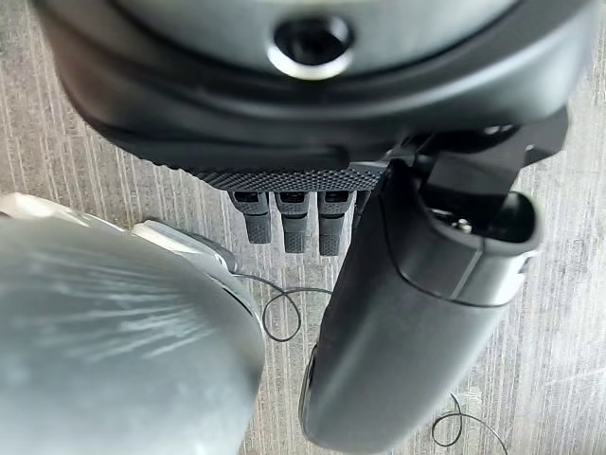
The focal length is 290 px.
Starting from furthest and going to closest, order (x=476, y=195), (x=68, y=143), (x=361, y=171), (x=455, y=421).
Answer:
(x=455, y=421) > (x=68, y=143) > (x=361, y=171) > (x=476, y=195)

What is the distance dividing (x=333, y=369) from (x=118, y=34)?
0.284ft

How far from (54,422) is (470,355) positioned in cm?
9.8

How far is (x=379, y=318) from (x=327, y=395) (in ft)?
0.119

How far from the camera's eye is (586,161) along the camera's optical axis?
645 millimetres

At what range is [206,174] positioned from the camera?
0.290ft

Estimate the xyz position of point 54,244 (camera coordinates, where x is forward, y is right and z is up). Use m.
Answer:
(0.064, -0.059, -0.001)

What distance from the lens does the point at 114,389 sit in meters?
0.060

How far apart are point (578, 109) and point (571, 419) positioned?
2.792ft

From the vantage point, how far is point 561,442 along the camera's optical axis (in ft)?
2.757

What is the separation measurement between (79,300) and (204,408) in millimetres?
38

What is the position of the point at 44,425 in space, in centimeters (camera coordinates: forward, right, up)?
(6.4, -6.2, -4.2)

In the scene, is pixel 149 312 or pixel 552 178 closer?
pixel 149 312

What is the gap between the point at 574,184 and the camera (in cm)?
65.5

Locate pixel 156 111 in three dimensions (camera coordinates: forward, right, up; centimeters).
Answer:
(5.3, -2.9, 2.3)

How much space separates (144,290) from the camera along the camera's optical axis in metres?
0.072

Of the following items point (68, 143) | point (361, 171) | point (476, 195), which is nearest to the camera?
point (476, 195)

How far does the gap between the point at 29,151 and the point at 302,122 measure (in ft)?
2.508

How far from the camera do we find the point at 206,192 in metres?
0.599

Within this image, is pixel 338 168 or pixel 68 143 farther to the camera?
pixel 68 143

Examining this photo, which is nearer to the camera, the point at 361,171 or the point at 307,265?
the point at 361,171

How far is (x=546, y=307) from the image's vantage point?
0.724 m

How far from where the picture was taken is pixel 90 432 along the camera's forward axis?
0.060 meters
